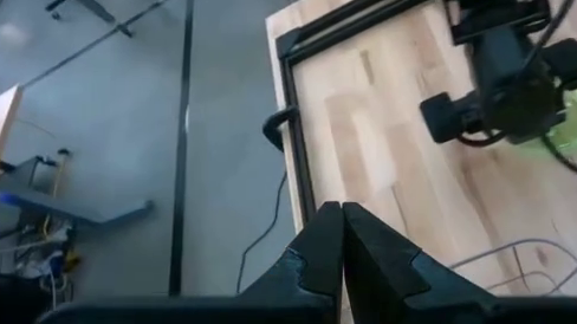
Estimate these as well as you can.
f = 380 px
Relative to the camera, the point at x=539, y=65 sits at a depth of 0.29 meters.
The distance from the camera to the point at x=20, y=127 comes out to 3.15 meters.
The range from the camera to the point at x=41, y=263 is 2.24 meters.
